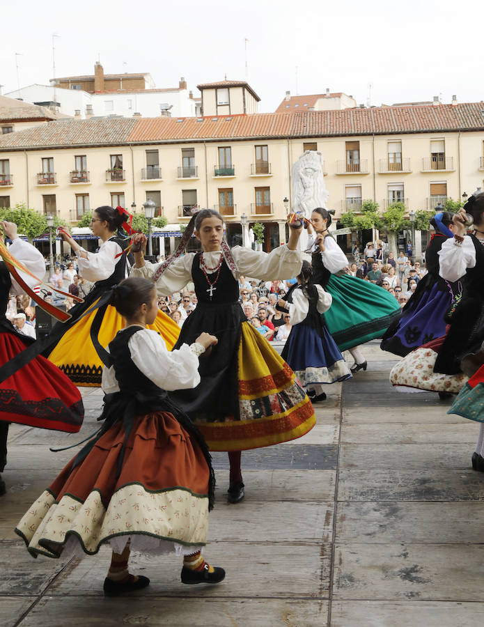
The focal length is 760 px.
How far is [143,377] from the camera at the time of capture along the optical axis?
2.72 meters

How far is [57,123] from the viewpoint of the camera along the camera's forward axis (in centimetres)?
4031

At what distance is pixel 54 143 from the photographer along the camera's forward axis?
127ft

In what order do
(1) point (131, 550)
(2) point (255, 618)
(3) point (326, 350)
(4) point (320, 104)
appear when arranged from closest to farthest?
(2) point (255, 618) < (1) point (131, 550) < (3) point (326, 350) < (4) point (320, 104)

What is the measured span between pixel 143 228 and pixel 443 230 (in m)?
30.9

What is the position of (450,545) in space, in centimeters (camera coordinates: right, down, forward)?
(82, 92, 298)

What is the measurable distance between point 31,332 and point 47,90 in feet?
149

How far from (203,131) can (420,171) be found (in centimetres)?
1103

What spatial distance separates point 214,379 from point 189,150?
3574 cm

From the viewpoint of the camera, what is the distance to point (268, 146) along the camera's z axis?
37.4 m

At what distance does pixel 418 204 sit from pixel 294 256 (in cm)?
3493

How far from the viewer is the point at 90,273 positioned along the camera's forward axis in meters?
5.04

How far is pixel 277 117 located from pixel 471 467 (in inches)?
1415

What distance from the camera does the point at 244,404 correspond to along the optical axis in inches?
139

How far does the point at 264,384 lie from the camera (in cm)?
357

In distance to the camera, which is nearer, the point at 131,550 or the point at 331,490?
the point at 131,550

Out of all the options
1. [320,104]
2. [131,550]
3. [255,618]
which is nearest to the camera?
[255,618]

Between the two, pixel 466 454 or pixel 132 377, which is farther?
pixel 466 454

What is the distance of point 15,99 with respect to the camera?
48.5 m

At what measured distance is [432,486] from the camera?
12.2ft

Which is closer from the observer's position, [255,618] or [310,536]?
[255,618]

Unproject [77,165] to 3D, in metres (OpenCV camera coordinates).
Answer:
(-8.46, -7.62, 38.88)

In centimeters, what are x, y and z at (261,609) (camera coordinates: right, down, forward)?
(7, 99, 252)
